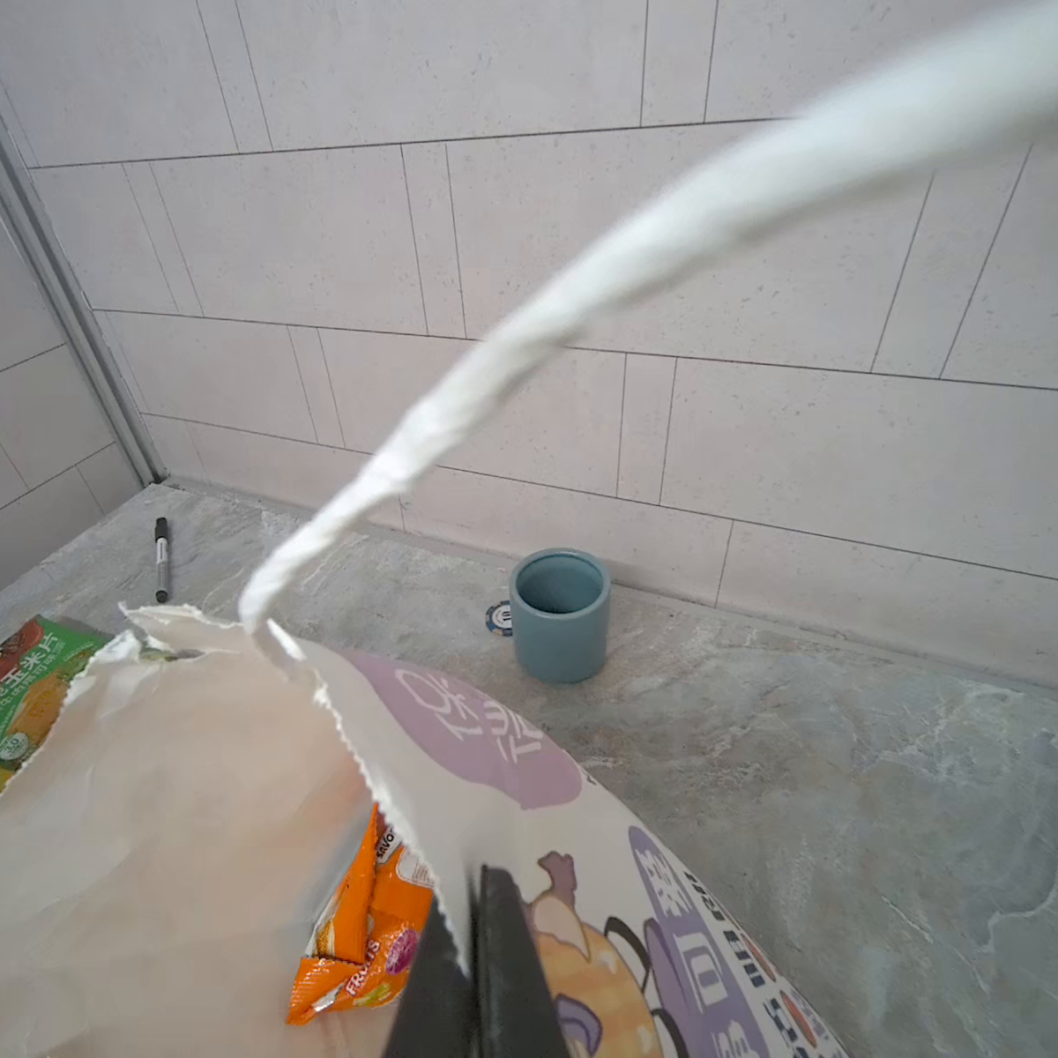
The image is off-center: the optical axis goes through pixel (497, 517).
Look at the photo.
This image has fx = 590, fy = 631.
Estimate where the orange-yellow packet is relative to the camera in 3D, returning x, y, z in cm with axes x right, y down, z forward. [-4.8, 15.1, 24.2]
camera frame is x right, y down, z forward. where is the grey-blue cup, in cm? [7.0, 1.0, 47.9]
